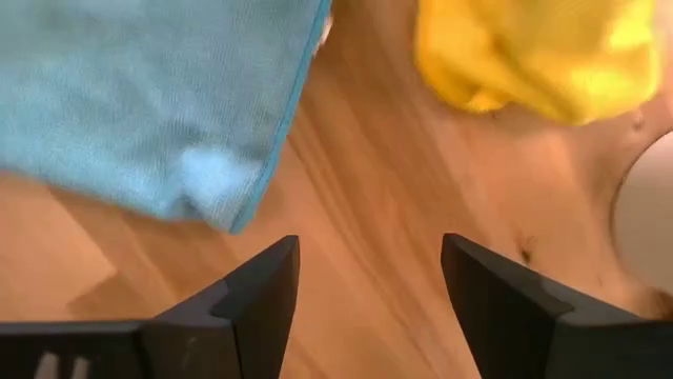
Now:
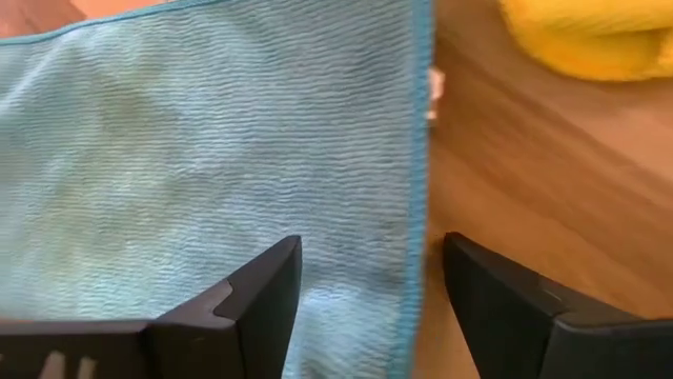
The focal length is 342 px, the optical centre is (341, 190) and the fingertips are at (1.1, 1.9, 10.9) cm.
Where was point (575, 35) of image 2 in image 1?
[441, 64]
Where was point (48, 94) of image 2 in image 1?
out of view
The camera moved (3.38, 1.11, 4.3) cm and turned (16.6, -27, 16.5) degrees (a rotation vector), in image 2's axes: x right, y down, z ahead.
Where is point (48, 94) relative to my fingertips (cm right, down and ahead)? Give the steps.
In image 1: out of view, so can't triangulate
Estimated depth ≈ 16.5 cm
Right of the camera ≈ -14.3 cm
Down from the camera ≈ -4.7 cm
Offset = (right, down, depth) - fingertips = (-14.3, -4.7, 16.5) - (1.1, 1.9, 10.9) = (-15.4, -6.6, 5.6) cm
Between the fingers? no
